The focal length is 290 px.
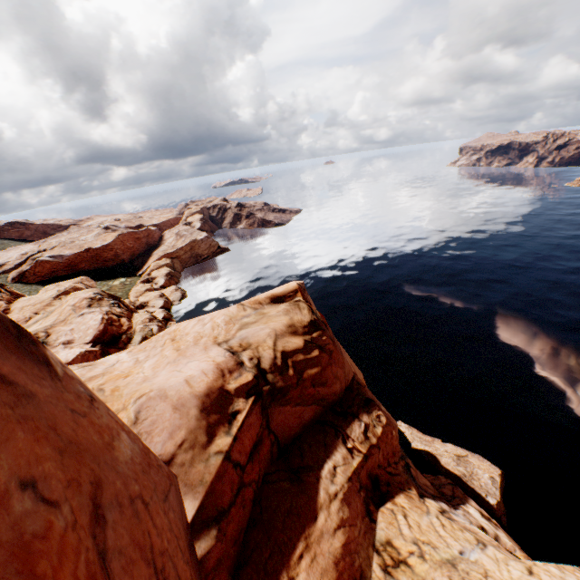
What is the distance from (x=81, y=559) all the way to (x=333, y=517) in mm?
11568

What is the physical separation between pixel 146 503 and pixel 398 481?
1351 centimetres

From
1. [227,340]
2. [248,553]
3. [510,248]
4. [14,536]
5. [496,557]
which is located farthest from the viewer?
[510,248]

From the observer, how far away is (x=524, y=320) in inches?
1709

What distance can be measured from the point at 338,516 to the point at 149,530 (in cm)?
994

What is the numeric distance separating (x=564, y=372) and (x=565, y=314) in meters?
13.8

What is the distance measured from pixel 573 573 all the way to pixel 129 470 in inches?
588

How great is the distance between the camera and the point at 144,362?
48.4 feet

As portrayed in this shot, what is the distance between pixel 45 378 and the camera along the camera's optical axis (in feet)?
13.4

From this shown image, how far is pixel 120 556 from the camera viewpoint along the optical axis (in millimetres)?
3213

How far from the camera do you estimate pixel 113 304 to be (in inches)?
2019

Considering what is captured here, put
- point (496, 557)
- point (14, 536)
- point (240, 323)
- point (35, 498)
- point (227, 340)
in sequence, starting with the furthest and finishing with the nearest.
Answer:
point (240, 323) > point (227, 340) > point (496, 557) > point (35, 498) > point (14, 536)

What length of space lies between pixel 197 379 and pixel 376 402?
11062 mm

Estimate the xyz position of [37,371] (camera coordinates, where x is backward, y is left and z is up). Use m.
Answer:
(-4.00, 3.48, -1.12)

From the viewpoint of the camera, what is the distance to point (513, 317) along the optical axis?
145 ft

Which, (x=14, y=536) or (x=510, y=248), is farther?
(x=510, y=248)

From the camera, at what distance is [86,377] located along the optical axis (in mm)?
13250

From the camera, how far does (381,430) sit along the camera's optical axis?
14.8 meters

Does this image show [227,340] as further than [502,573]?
Yes

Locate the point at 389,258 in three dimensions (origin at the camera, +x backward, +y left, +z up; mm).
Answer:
(-70562, -24146, 7608)

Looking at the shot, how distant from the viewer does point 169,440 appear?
10430 millimetres

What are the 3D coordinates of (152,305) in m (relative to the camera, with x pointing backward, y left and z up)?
(-60.47, 28.63, -3.31)

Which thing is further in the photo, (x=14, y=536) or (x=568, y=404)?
(x=568, y=404)
